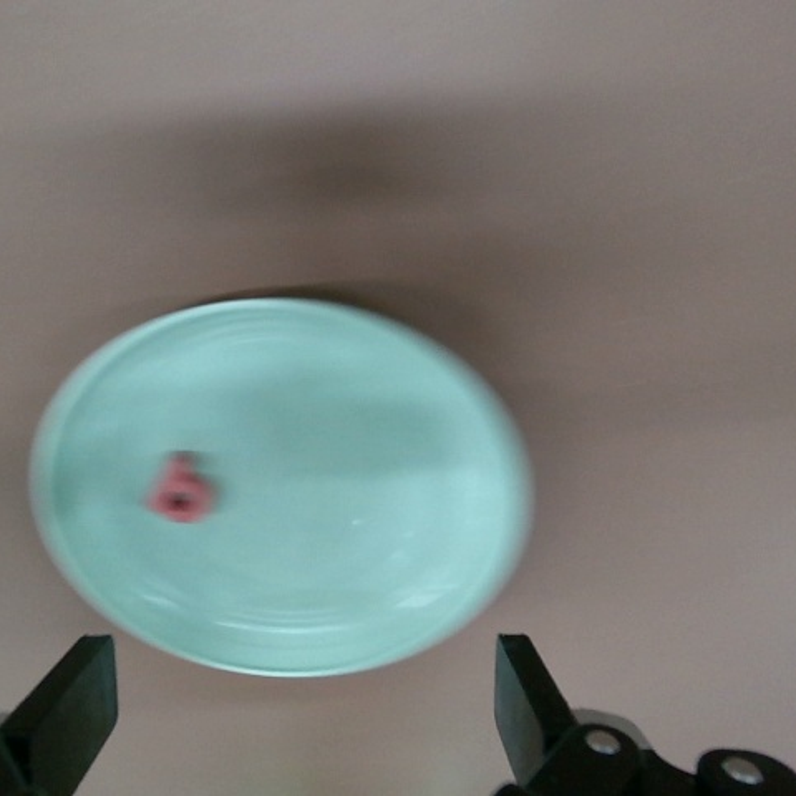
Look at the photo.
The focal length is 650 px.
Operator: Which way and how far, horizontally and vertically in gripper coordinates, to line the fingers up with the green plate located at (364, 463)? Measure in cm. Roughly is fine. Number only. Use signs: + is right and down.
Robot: [2, -3]
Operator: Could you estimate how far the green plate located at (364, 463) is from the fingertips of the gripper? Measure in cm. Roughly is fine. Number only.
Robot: 12
